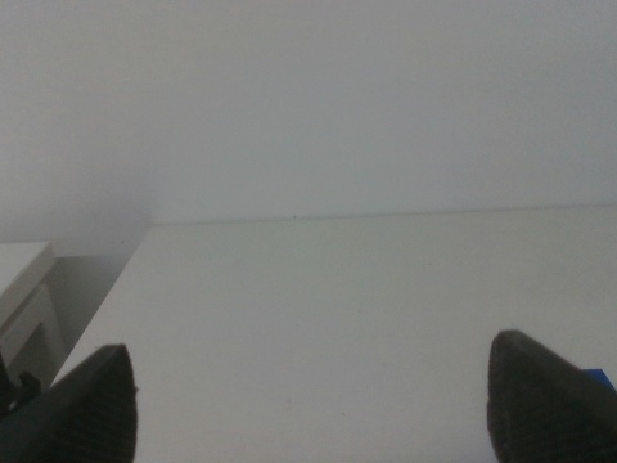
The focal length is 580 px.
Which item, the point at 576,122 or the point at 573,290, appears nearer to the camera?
the point at 573,290

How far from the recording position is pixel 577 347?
0.412m

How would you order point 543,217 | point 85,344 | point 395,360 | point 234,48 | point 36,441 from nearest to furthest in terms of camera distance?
point 36,441 → point 395,360 → point 85,344 → point 234,48 → point 543,217

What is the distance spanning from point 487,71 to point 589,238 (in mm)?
188

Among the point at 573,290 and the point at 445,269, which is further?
the point at 445,269

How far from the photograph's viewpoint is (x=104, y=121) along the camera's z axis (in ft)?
1.994

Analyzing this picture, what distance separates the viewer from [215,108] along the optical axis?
59.5 centimetres

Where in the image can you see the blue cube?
(598, 378)

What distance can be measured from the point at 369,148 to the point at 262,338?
0.822 ft

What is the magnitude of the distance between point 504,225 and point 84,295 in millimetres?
491

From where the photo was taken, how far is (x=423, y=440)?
0.343m

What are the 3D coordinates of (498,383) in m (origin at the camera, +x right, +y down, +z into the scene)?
(0.037, 0.030, 0.113)

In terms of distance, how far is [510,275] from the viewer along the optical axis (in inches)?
20.04

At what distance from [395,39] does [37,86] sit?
1.188 ft

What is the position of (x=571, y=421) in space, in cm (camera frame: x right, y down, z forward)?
(3.9, 2.8, 8.8)

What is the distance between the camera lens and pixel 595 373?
1.240 feet

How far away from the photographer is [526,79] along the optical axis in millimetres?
568

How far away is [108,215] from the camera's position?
2.153 ft
